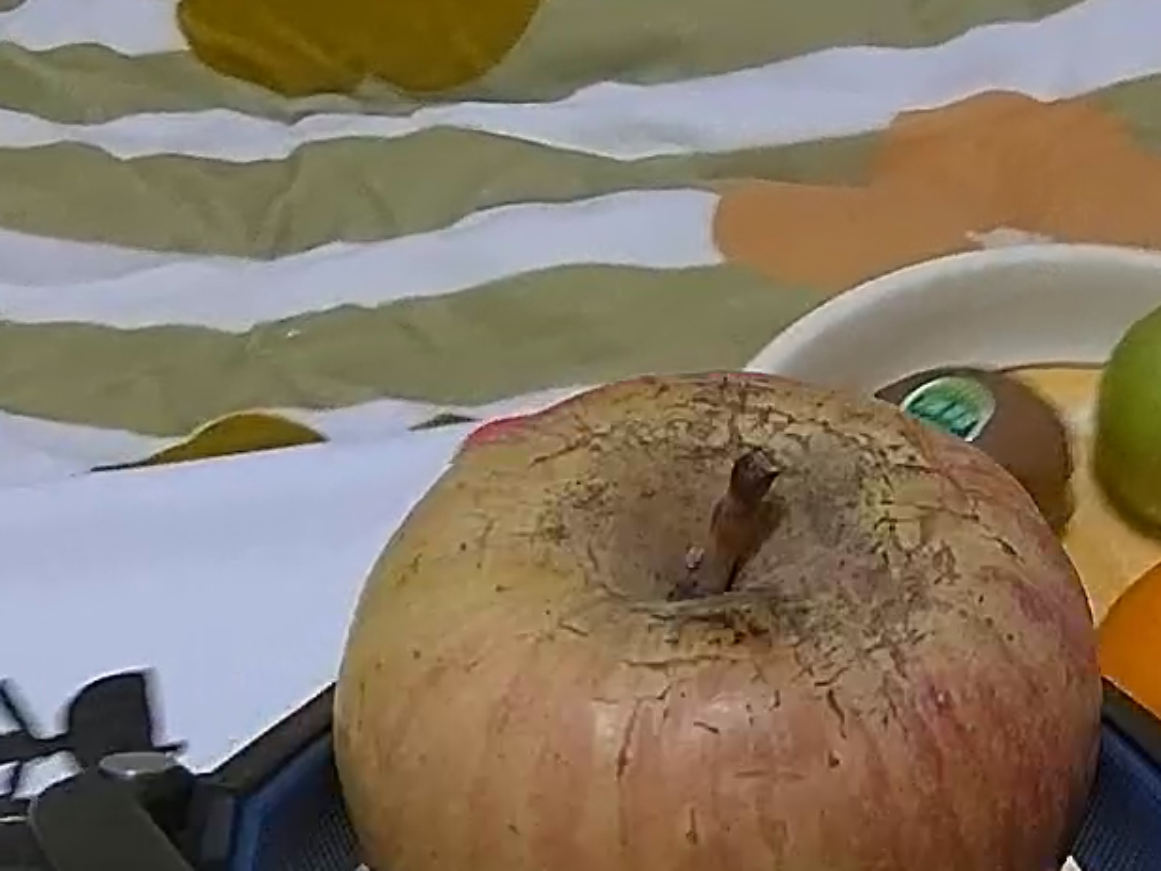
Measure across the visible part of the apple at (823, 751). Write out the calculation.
Real size ≈ 6.4 cm
Endpoints: (346, 656), (1083, 803)
Apparent size = √((1083 − 346)² + (803 − 656)²) = 752 px
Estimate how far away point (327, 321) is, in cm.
67.9
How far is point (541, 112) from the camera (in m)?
0.79
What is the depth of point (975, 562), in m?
0.12
